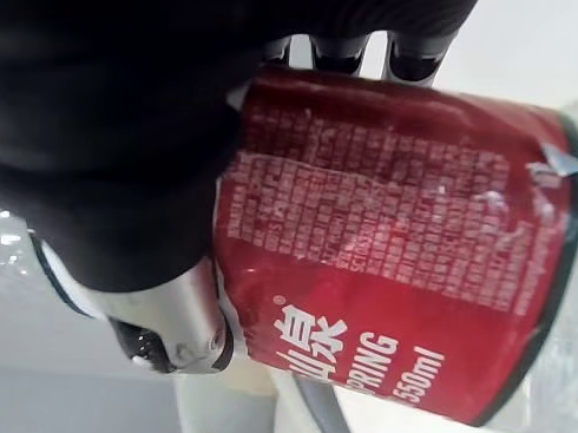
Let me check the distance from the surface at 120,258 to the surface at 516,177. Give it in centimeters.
About 7.5 cm.

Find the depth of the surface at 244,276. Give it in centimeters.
About 8.1 cm.

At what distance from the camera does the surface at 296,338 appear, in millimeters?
About 86 mm.

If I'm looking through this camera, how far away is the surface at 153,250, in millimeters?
About 63 mm.

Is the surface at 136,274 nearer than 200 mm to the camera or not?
Yep.

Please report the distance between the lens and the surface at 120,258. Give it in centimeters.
About 6.2 cm.

